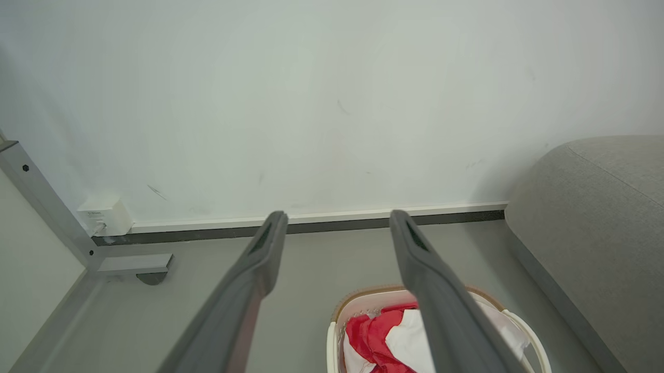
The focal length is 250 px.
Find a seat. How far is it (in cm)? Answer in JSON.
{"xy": [596, 217], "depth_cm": 41.9}
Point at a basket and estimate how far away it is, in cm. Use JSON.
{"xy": [331, 342], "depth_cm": 36.1}
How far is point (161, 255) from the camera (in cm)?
60.3
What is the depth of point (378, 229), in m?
0.78
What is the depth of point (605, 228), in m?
0.40
